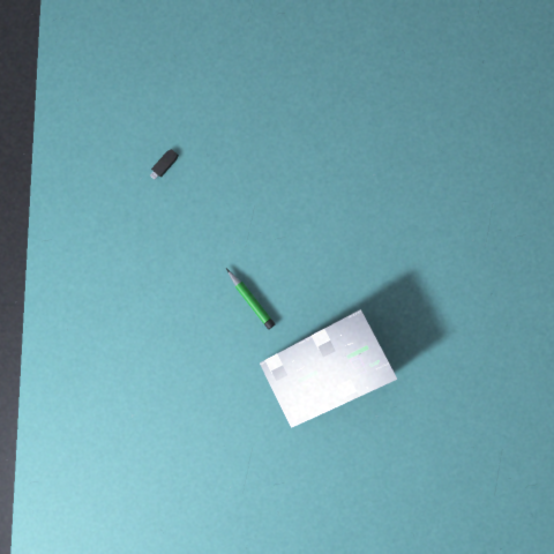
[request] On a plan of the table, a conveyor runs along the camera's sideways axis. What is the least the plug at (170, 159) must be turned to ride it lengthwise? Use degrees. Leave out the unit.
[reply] 49
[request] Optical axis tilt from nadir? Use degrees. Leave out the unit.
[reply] 9
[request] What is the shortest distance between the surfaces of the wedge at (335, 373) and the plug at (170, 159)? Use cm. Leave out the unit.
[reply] 26
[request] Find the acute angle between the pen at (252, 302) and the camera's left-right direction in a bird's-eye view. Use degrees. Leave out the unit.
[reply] 52
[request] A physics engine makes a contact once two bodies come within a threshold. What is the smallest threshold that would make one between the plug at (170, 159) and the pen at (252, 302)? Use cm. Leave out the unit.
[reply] 14
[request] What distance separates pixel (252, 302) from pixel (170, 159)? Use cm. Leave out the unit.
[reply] 20
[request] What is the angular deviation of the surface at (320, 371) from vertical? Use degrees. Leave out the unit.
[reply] 67
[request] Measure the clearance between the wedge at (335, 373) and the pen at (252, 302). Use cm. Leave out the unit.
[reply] 3
